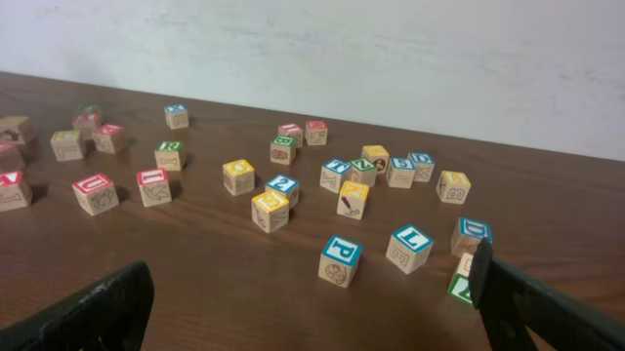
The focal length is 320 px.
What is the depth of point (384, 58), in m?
0.548
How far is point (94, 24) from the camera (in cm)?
61.0
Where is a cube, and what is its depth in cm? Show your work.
Location: (339, 259)
Edge pixels: (331, 281), (347, 239)
Size in pixels = sqrt((347 - 331)**2 + (281 - 239)**2) = 45 px
True size ~ 4.1 cm
Depth = focal length * true size / size in pixels = 320 * 4.1 / 45 = 29.2 cm
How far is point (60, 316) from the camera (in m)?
0.062
